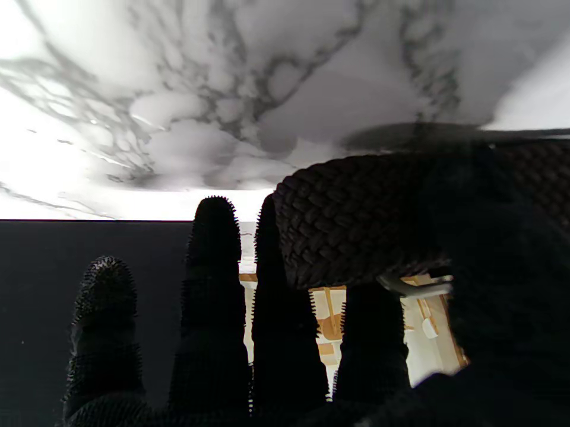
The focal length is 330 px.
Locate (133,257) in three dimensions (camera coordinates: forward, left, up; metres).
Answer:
(0.183, 0.087, -0.025)

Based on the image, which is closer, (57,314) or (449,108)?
(449,108)

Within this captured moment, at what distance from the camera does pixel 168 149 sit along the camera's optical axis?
10.6 cm

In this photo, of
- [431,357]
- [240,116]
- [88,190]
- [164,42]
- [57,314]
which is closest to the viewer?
[164,42]

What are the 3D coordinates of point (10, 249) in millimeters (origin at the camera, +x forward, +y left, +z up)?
(174, 152, -20)

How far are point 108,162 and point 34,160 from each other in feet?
0.081

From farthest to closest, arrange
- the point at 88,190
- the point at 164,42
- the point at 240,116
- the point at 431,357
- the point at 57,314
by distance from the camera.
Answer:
the point at 431,357
the point at 57,314
the point at 88,190
the point at 240,116
the point at 164,42

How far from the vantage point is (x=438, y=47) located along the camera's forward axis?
2.66 inches

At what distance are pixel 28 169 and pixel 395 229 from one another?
0.427 feet

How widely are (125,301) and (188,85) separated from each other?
73 millimetres

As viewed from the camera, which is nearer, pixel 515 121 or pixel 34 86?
pixel 34 86

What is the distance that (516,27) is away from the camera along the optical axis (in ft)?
0.208

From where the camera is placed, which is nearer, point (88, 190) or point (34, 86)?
point (34, 86)

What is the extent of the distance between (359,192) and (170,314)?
5.42 inches

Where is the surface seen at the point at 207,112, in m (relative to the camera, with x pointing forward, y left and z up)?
(0.087, 0.021, 0.027)

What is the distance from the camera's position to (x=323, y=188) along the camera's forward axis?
0.093 m

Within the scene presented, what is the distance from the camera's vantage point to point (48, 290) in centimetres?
17.2

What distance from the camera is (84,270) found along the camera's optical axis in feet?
0.581

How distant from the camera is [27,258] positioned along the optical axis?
174 millimetres

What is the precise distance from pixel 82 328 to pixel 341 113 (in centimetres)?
10.0

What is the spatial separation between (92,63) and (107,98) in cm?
1.3

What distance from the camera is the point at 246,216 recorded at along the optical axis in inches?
7.46

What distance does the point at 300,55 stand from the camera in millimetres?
69
